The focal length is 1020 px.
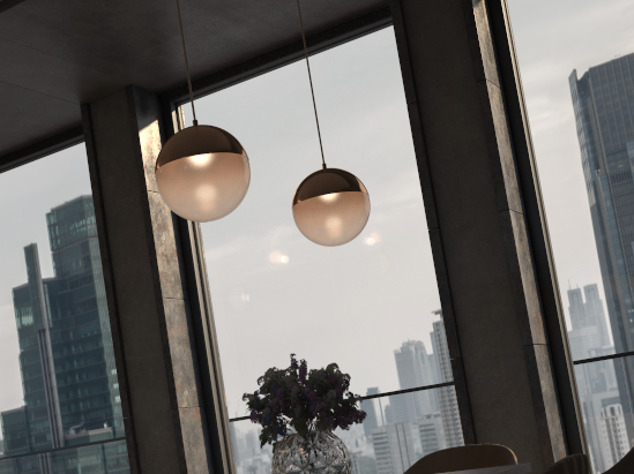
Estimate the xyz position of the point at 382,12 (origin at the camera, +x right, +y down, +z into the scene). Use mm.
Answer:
(318, -1107, 5271)

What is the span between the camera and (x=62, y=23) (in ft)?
15.7

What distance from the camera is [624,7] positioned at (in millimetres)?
4764

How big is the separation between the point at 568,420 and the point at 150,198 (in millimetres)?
2459

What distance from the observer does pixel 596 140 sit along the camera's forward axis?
475cm

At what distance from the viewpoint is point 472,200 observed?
4708 millimetres

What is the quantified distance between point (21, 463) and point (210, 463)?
149 cm

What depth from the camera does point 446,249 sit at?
4.74 m

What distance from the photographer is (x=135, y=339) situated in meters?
5.52

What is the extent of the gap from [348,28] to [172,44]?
0.89 meters

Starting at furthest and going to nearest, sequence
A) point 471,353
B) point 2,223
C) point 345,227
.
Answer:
1. point 2,223
2. point 471,353
3. point 345,227

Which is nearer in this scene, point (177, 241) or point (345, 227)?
point (345, 227)

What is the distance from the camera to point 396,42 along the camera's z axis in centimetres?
493

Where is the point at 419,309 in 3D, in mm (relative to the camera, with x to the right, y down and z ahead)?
(501, 360, 5056)

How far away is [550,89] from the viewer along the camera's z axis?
16.0 feet

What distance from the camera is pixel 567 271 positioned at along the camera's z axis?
4748 mm

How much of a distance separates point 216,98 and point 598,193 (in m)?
2.16

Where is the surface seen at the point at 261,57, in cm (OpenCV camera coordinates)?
(-30, -95, 558)

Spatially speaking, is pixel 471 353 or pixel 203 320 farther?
pixel 203 320

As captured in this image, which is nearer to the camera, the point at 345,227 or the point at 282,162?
the point at 345,227

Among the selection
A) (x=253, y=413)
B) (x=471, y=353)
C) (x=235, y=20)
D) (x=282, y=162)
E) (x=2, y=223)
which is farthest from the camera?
(x=2, y=223)

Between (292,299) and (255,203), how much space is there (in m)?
0.57

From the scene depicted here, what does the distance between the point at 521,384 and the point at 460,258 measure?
0.63 metres
